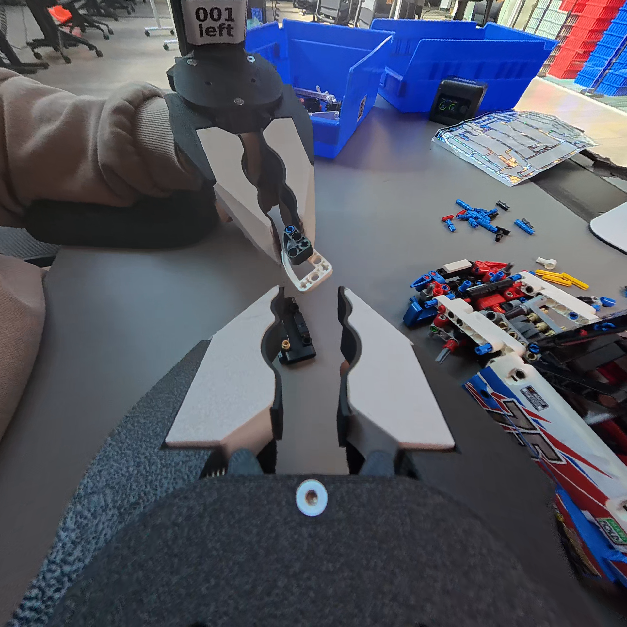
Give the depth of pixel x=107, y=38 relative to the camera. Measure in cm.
346.9 cm.
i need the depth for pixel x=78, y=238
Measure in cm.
25.2 cm.
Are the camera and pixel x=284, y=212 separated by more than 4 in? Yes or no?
Yes.
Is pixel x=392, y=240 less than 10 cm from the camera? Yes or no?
No.
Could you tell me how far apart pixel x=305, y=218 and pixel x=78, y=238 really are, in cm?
23.5 cm.
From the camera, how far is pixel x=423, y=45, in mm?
428 mm.
